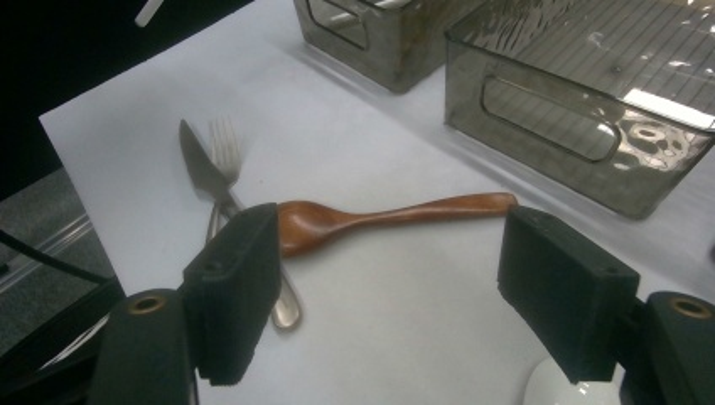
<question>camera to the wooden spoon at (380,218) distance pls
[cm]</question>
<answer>24.1</answer>
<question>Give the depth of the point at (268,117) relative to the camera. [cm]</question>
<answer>33.5</answer>
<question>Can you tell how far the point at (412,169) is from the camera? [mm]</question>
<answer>274</answer>
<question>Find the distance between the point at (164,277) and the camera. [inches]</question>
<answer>10.1</answer>
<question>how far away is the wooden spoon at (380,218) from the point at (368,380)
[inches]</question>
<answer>3.8</answer>
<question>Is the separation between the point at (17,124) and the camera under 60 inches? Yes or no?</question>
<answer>Yes.</answer>
